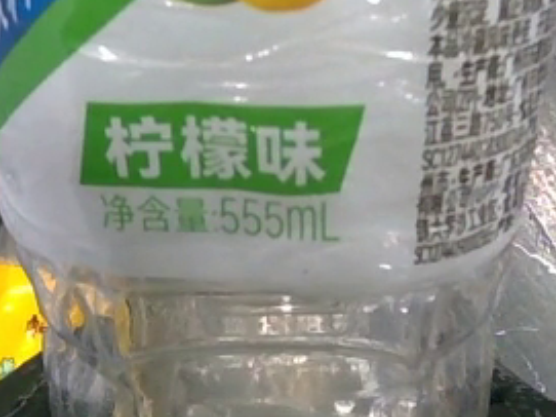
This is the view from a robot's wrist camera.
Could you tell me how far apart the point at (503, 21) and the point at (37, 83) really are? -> 41mm
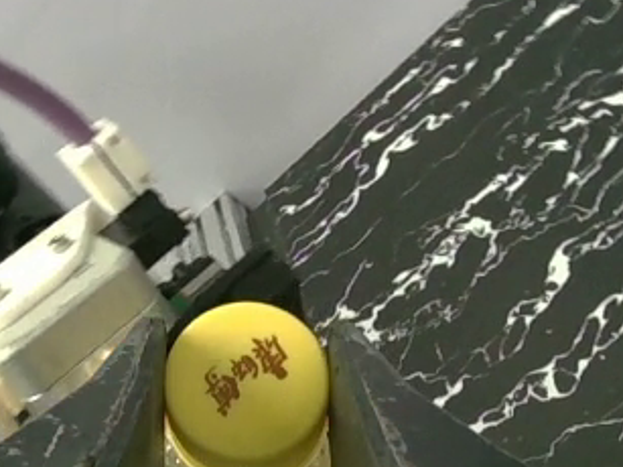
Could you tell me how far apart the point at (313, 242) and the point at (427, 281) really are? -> 149mm
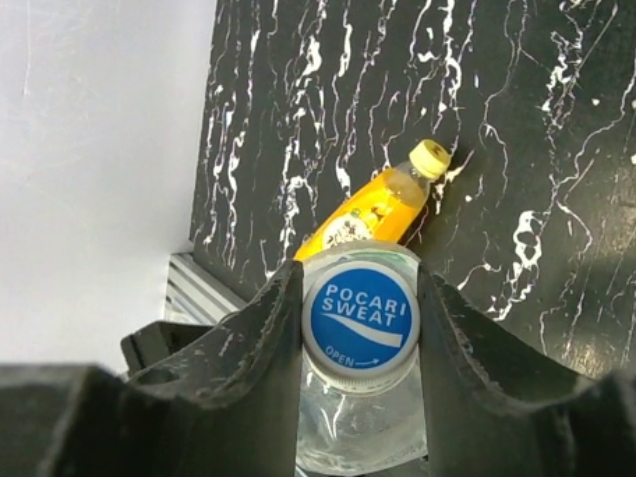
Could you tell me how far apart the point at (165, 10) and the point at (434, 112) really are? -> 470mm
